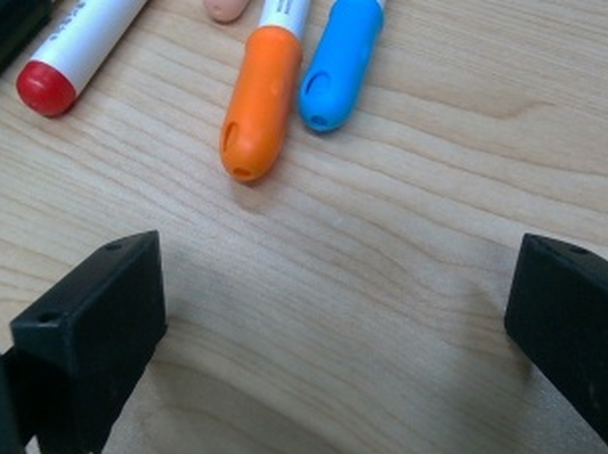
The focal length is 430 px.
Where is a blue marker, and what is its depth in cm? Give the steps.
Location: (331, 82)
Opposite edges: (316, 53), (365, 70)
Size in pixels = sqrt((365 - 316)**2 + (70 - 53)**2) = 52 px
Physical size ~ 1.5 cm
Depth = focal length * physical size / size in pixels = 430 * 1.5 / 52 = 12.4 cm
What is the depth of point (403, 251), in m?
0.111
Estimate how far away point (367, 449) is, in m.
0.091
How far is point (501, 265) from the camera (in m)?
0.109
